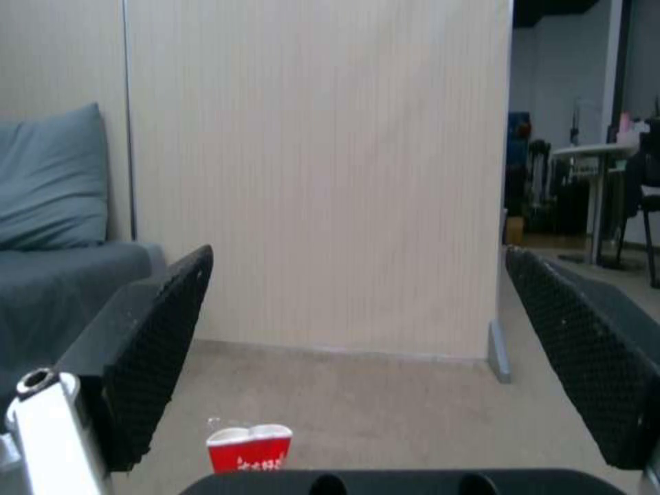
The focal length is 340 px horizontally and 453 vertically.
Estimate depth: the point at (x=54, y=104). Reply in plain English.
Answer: Roughly 47.7 inches from the viewpoint.
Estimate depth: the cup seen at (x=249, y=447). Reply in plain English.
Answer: Roughly 22.6 inches from the viewpoint.
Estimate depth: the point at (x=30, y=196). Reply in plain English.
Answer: Roughly 40.5 inches from the viewpoint.
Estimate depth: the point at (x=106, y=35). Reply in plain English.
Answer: Roughly 46.0 inches from the viewpoint.
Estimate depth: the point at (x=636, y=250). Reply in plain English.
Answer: Roughly 119.6 inches from the viewpoint.
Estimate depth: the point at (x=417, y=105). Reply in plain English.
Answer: Roughly 43.4 inches from the viewpoint.
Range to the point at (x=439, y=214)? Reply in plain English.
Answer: 45.0 inches from the camera.
